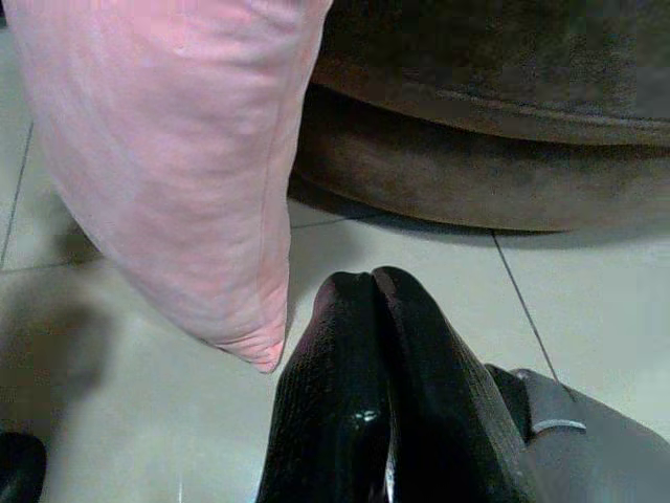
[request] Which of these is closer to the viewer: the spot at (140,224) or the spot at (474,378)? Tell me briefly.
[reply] That would be the spot at (474,378).
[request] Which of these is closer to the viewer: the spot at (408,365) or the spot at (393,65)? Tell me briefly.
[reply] That would be the spot at (408,365).
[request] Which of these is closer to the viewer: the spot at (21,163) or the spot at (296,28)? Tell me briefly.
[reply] That would be the spot at (296,28).
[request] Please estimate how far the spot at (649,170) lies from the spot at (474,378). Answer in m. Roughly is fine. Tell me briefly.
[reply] It comes to 0.39 m.
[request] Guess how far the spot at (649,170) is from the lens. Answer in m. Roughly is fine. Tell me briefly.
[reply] Its depth is about 0.35 m.
